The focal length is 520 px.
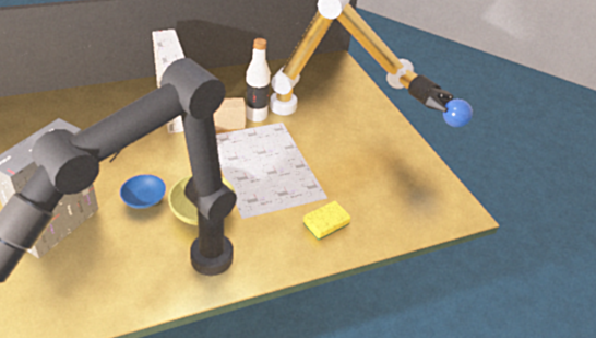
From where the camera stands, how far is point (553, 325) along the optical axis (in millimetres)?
1918

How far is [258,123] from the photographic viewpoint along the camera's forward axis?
1.415m

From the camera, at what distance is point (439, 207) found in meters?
1.246

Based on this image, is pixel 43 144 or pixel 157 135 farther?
pixel 157 135

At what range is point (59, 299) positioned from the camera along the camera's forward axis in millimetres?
978

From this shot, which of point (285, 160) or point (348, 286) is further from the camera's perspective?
point (348, 286)

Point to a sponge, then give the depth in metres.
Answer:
[326,220], 1.149 metres

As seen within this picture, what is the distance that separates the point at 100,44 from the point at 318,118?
0.636 metres

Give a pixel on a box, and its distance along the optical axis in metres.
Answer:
(230, 115), 1.351 metres

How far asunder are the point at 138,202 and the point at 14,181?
0.303m

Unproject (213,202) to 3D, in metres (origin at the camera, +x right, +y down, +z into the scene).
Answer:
(-0.147, 0.058, 0.903)

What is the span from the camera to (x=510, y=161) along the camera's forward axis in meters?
2.565

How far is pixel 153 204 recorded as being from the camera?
1.133m

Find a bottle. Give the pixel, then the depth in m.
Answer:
[258, 84], 1.337 m

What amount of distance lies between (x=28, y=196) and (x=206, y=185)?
0.282 metres

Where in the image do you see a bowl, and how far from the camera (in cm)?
(142, 190), 118.9 cm

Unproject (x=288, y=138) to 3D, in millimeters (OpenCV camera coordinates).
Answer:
(-26, -82, 1379)

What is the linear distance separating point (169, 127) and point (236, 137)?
0.571 feet

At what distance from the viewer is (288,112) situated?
144.4 centimetres

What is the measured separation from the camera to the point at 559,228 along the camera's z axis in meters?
2.270

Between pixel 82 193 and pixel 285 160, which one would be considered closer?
pixel 82 193
